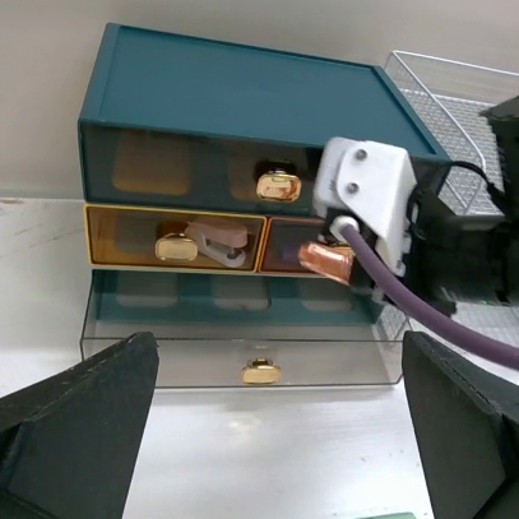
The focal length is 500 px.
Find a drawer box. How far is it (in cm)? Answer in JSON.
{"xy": [194, 121], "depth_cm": 41.1}
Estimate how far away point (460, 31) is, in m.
0.663
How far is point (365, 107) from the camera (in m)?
0.517
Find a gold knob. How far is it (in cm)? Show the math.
Position in the image: (259, 370)
Edges: (241, 371), (281, 371)
Size in pixels = 281 - 241 = 40 px
Real size ≈ 3.7 cm
Distance from the camera = focal length · real size / size in pixels = 500 · 3.7 / 40 = 46.2 cm
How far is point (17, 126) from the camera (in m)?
0.641
